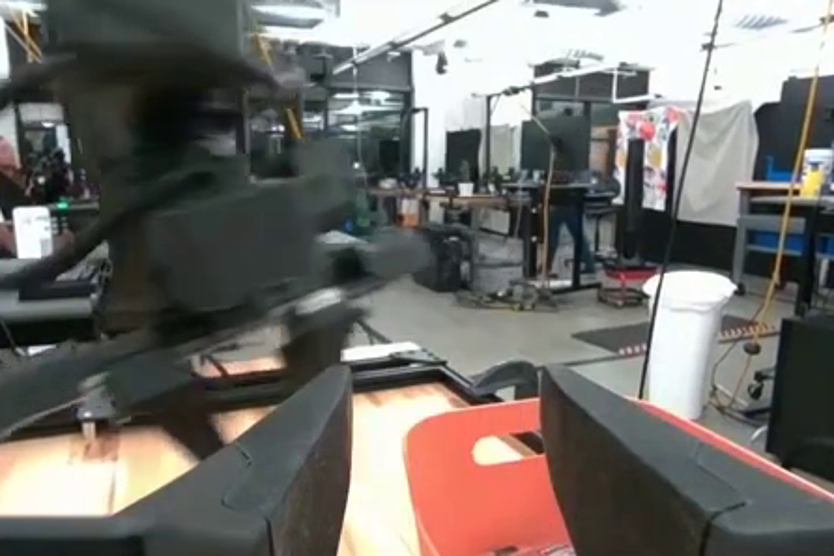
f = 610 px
From the fingertips, the distance to the basket at pixel <485, 506> comes to thirty-four centimetres.
